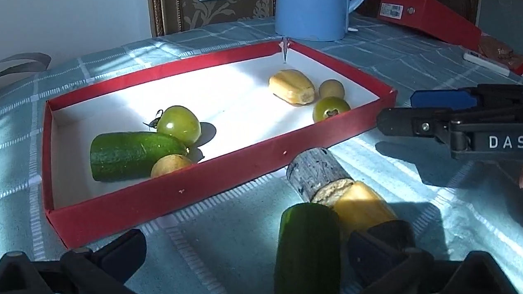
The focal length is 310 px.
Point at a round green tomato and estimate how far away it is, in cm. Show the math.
Position in the image: (178, 121)
Edge pixels: (162, 114), (200, 134)
Apparent size = sqrt((200 - 162)**2 + (134 - 114)**2) = 43 px
Actual size ~ 3.5 cm
Depth = focal length * actual size / apparent size = 310 * 3.5 / 43 = 25.2 cm
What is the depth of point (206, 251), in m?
0.171
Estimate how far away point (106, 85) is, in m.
0.304
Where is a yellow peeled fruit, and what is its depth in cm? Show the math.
Position in the image: (288, 84)
Edge pixels: (269, 86), (314, 86)
Apparent size = 314 - 269 = 45 px
Actual size ~ 4.7 cm
Depth = focal length * actual size / apparent size = 310 * 4.7 / 45 = 32.4 cm
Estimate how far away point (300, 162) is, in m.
0.195
